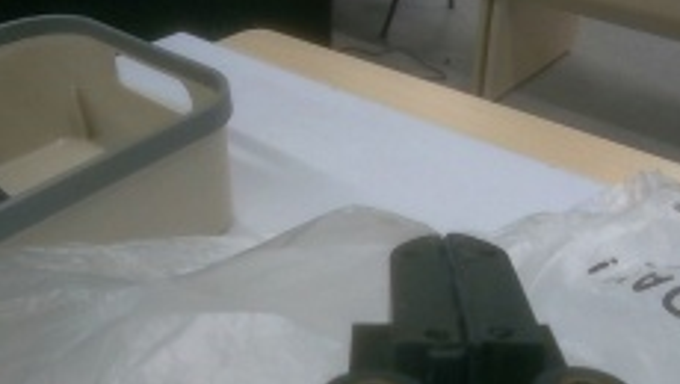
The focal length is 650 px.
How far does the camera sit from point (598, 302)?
27.6 cm

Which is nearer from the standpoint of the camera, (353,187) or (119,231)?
(119,231)

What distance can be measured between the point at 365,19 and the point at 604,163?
7.074ft

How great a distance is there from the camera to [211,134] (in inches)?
13.90

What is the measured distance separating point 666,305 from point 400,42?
86.58 inches

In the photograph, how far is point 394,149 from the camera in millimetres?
477

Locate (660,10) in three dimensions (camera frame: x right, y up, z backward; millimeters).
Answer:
(777, 440, -1538)

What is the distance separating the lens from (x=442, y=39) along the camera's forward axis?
238.7 cm

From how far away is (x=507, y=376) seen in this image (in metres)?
0.076

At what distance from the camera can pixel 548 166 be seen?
454mm

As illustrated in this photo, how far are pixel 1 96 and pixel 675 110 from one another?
2.022m

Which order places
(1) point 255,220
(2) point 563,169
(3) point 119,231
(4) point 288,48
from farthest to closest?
(4) point 288,48 > (2) point 563,169 > (1) point 255,220 > (3) point 119,231

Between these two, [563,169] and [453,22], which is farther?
[453,22]

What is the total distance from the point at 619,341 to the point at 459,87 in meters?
1.884

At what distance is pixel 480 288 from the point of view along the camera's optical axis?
0.300 feet

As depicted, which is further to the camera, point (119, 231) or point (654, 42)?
point (654, 42)

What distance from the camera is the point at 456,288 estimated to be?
0.092 metres

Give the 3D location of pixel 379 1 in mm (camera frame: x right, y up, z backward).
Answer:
(169, 777, -2701)

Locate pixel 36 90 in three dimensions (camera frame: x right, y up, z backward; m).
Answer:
(-0.208, 0.069, -0.465)

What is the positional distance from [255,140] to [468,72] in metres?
1.777

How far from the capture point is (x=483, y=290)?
9.1 cm

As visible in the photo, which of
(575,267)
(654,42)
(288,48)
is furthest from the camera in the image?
(654,42)

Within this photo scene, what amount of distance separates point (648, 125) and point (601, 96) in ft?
0.685
